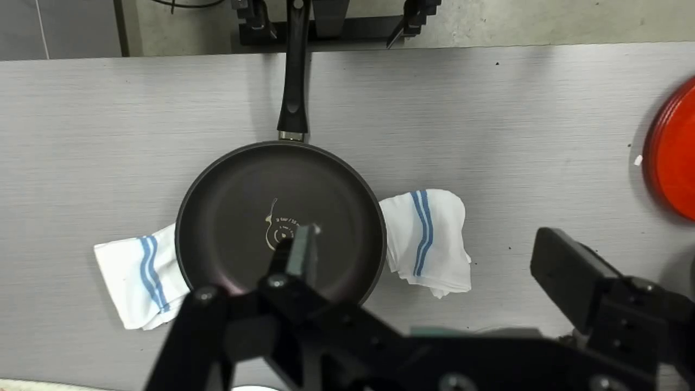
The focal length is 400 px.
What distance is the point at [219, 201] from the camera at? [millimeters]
628mm
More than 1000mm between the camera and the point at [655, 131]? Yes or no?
no
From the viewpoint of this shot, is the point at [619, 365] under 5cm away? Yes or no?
no
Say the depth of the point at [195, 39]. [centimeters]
147.0cm
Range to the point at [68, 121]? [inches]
23.9in
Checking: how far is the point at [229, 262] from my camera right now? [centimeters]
65.5cm
